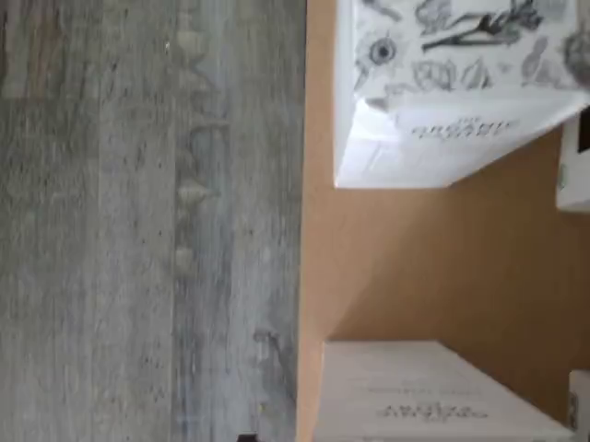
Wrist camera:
Estimate the camera's range to the tan board at <433, 267>. It's 12.7 inches away.
Find the depth of the surface at <363, 118>. It's about 6.3 inches away.
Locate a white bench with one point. I don't see a white bench.
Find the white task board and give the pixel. I can't tell, because I don't see any white task board.
The surface at <312, 45> — depth? Around 13.1 inches.
